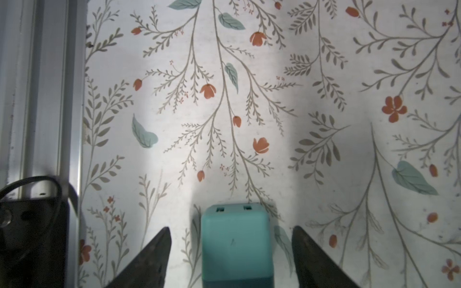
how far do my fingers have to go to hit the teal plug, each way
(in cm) right by 0.4 cm; down by 0.4 cm; back by 0.2 cm
